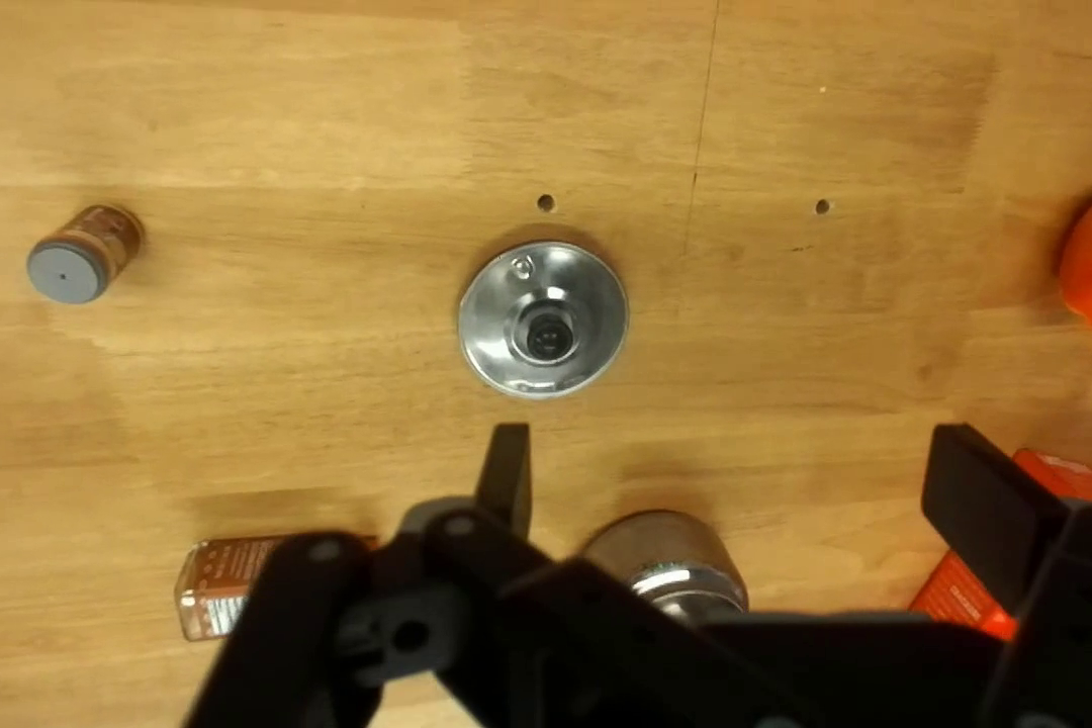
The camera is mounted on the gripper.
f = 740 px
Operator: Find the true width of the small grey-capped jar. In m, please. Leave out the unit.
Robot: 0.030
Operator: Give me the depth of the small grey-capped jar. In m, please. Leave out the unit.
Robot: 0.302
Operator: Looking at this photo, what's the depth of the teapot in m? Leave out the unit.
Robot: 0.460
